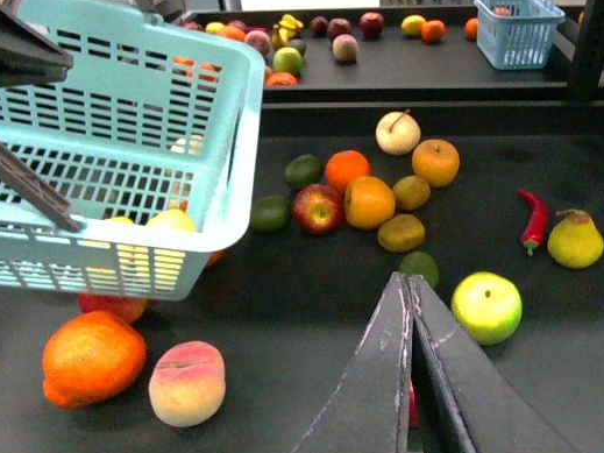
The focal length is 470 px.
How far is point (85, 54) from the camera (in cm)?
52.3
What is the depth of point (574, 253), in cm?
64.2
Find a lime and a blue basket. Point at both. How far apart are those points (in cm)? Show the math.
Lime: at (416, 263), depth ≈ 62.2 cm
Blue basket: at (517, 41), depth ≈ 127.3 cm
Offset in the image plane ≈ 61.5 cm
Depth offset = 127.3 - 62.2 = 65.1 cm
Distance = √(offset in the image plane² + depth offset²) = √(61.5² + 65.1²) = 89.6 cm
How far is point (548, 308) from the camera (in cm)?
60.4
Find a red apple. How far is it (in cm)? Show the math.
Location: (317, 205)
Edge pixels: (292, 209), (343, 209)
Size in the image = 343 - 292 = 51 px
Actual size ≈ 7.9 cm
Depth = focal length · actual size / size in the image = 470 · 7.9 / 51 = 72.8 cm
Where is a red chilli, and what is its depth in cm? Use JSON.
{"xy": [532, 239], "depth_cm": 69.1}
